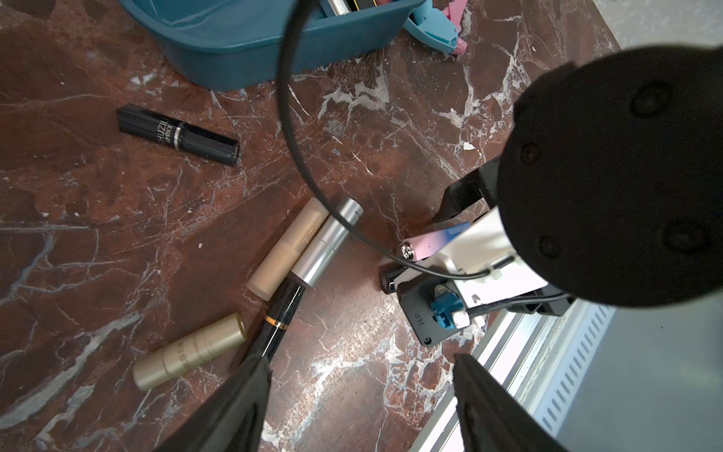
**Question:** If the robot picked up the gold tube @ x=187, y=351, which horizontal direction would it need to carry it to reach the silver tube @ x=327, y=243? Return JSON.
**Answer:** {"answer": "right"}

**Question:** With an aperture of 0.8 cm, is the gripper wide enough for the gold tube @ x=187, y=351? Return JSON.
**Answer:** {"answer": false}

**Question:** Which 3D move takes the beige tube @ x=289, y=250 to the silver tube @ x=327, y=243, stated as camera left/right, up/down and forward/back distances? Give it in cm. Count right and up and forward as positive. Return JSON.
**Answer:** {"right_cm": 2.8, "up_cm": 0.5, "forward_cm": 0.7}

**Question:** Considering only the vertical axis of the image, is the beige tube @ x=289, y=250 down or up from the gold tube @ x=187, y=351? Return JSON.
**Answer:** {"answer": "up"}

